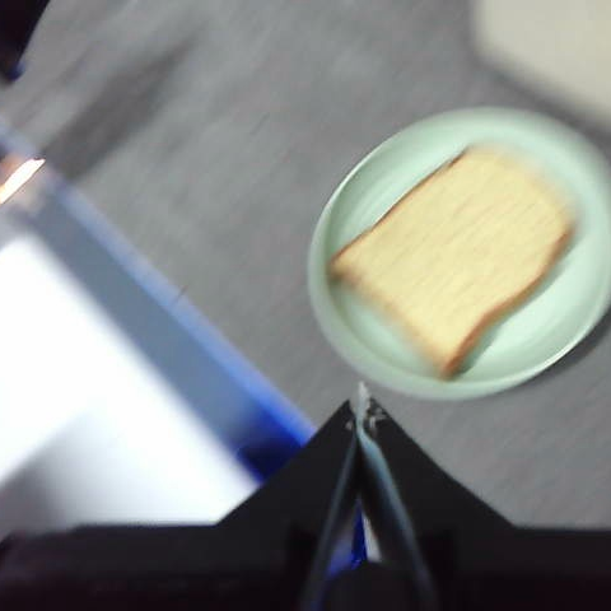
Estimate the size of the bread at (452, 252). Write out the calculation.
True size ~ 14.2 cm
Edge pixels: (391, 318), (531, 168)
Size in the image = sqrt((531 - 391)**2 + (318 - 168)**2) = 205 px
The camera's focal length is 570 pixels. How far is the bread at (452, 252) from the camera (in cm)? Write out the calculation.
Distance = focal length * true size / size in the image = 570 * 14.2 / 205 = 39.5 cm
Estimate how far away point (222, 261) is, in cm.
44.6
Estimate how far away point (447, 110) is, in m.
0.454
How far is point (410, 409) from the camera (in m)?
0.372
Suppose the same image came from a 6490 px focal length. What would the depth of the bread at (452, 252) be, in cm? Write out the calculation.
Distance = focal length * true size / size in the image = 6490 * 14.2 / 205 = 449.6 cm
